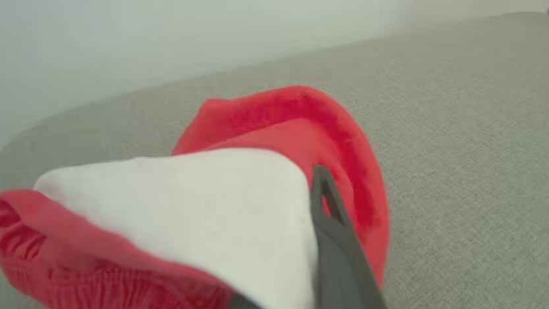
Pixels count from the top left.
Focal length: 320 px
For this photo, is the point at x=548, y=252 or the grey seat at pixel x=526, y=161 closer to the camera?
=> point at x=548, y=252
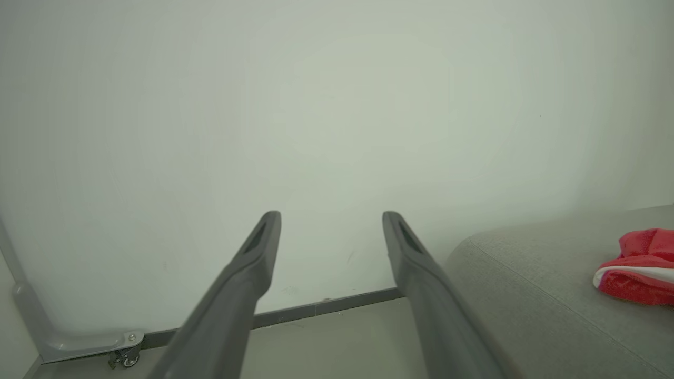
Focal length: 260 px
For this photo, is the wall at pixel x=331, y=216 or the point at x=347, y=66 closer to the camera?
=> point at x=347, y=66
